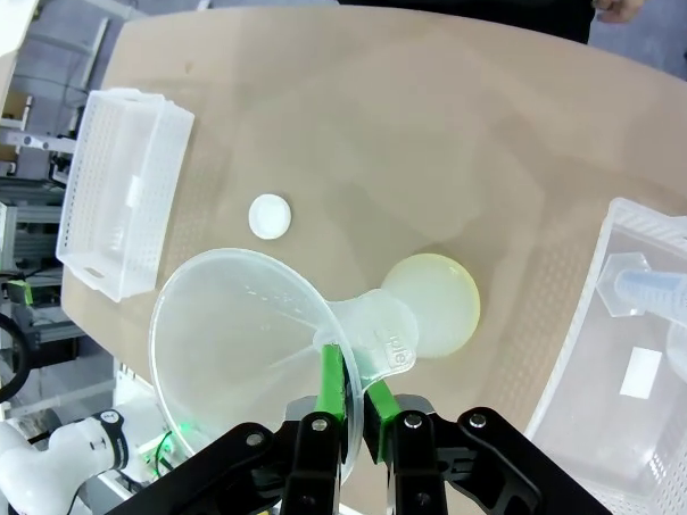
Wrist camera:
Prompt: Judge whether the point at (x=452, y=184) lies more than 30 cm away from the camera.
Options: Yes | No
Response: Yes

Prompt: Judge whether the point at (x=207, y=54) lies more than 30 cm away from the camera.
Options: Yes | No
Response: Yes

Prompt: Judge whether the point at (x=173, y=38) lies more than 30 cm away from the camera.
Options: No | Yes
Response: Yes

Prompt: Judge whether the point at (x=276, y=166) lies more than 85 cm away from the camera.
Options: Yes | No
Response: No

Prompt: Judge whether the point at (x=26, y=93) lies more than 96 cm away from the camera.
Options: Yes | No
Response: Yes

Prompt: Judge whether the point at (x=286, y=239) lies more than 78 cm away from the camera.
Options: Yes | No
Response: No

